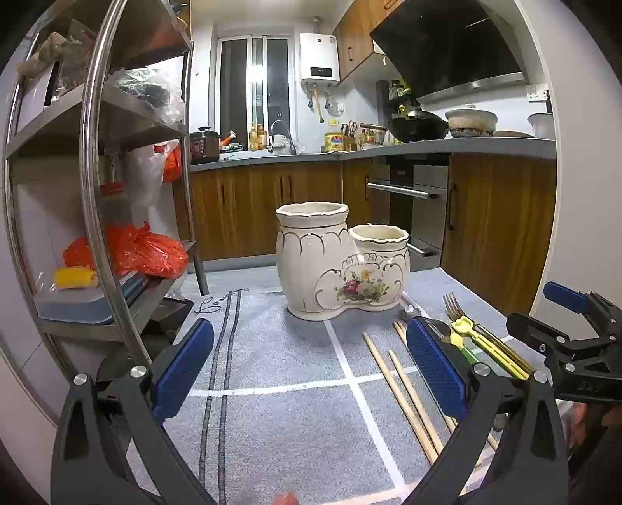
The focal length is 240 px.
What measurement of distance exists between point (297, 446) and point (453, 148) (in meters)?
0.76

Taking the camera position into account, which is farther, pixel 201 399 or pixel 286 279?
pixel 286 279

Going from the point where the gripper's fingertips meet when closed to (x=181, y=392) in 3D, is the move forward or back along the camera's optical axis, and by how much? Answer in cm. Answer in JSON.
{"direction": "back", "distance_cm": 5.9}

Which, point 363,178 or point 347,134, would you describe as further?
point 347,134

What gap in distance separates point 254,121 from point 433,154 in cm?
182.8

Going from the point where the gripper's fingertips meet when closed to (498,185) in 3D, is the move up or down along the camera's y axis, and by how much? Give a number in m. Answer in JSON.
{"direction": "up", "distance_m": 0.213}

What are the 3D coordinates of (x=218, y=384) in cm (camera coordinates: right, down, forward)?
(-8.3, 12.0, 18.8)

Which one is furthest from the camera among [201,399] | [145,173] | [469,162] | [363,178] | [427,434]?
[363,178]

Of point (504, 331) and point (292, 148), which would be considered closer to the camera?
point (504, 331)

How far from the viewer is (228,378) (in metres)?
0.20

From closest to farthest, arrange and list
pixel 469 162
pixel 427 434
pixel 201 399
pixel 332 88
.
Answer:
1. pixel 427 434
2. pixel 201 399
3. pixel 469 162
4. pixel 332 88

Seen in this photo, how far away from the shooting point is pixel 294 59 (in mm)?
1795

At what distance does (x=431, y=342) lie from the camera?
83 mm

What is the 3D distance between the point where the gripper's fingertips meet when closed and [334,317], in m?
0.17

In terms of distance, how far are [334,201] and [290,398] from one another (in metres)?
1.61

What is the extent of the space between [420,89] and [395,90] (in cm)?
31.2

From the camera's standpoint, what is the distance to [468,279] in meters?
0.61

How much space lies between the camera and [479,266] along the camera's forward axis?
1.839 feet

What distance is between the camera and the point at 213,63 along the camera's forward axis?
158.3 cm

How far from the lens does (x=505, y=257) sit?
0.46 meters

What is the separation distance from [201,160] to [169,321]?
48.51 inches

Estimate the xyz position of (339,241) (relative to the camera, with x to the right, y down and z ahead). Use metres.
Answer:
(0.033, -0.014, 0.254)

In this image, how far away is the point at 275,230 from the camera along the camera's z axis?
5.517 feet

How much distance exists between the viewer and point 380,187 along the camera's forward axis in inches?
40.34

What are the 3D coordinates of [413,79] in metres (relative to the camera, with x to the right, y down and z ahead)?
(0.693, -1.152, 1.148)

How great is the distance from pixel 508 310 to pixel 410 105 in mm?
1601

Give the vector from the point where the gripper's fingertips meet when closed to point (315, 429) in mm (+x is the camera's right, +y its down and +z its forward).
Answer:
(6, 97, 16)
